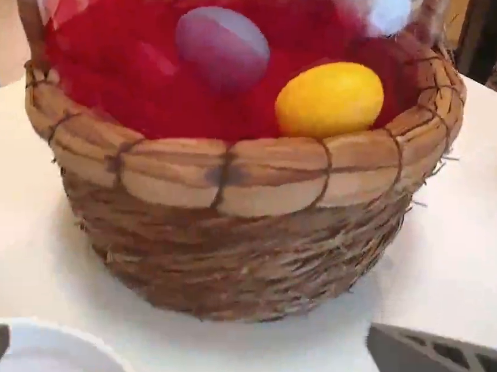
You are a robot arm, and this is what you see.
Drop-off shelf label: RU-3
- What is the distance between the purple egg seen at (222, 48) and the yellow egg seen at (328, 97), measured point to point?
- 0.057 m
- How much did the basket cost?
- Can't tell from the photo.
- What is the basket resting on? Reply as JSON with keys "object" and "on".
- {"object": "basket", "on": "white surface"}
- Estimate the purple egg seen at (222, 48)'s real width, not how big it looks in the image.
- 0.050 m
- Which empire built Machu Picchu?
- The Inca Empire
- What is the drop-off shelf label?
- The drop-off shelf label is RU-3.
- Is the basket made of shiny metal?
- No, the basket isn't made of shiny metal.
